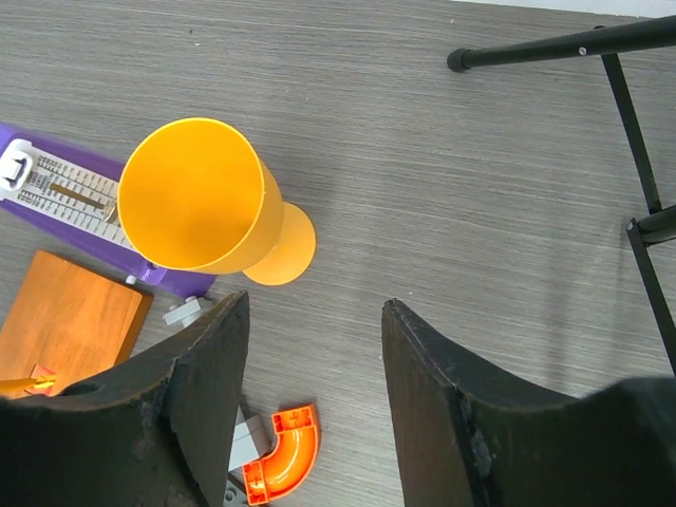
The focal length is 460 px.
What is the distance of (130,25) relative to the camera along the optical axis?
463mm

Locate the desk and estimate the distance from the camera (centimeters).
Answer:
[504, 190], 38.1 centimeters

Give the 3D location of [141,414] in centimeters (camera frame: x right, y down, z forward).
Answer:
(-2.7, 2.2, 6.1)

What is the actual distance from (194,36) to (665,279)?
1.534 feet

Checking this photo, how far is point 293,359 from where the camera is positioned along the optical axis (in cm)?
38.2

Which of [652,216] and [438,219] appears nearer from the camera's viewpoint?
[652,216]

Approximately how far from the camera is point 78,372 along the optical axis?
1.267ft

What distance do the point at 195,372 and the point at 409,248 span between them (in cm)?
31.1

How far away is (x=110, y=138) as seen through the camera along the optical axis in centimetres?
44.3

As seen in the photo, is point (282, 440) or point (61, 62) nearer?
point (282, 440)

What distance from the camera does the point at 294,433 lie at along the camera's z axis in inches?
14.12

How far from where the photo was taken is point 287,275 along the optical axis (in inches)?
15.46

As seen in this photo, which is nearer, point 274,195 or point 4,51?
point 274,195

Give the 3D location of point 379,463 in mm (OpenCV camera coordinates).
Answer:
(33, 165, 360)

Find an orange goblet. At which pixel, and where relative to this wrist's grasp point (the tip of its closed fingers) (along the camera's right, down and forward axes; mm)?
(198, 195), offset (-85, -56, 155)

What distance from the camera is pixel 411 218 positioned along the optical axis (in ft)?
1.274

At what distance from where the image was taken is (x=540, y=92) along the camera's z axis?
390 mm

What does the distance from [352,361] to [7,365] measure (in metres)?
0.310

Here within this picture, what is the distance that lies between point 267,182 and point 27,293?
30.7 centimetres
